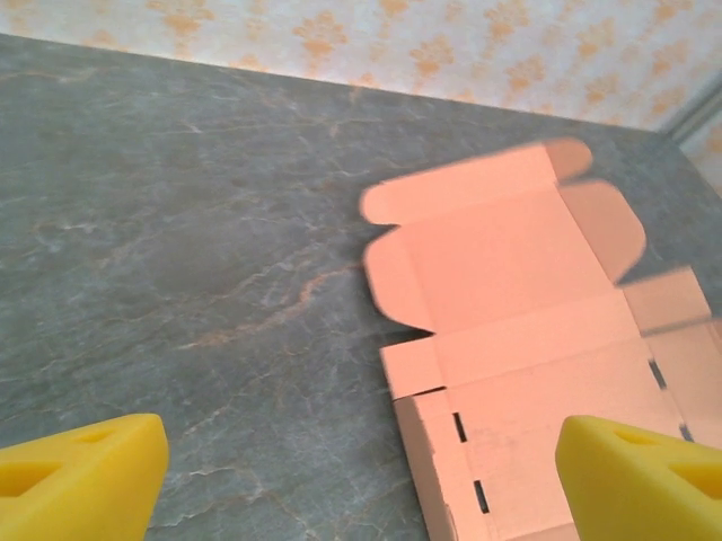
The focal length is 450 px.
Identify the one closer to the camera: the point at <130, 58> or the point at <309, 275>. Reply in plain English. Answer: The point at <309, 275> is closer.
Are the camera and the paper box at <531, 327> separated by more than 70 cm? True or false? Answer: False
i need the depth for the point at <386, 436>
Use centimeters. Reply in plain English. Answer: Depth: 30.0 cm.
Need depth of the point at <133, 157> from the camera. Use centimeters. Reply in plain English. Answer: About 36.4 cm.
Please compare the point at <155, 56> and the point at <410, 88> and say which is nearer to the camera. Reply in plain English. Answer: The point at <155, 56>, I think.
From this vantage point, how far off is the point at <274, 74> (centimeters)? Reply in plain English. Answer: Looks like 48.4 cm.
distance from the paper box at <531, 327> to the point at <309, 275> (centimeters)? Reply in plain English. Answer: Just about 17.3 cm.
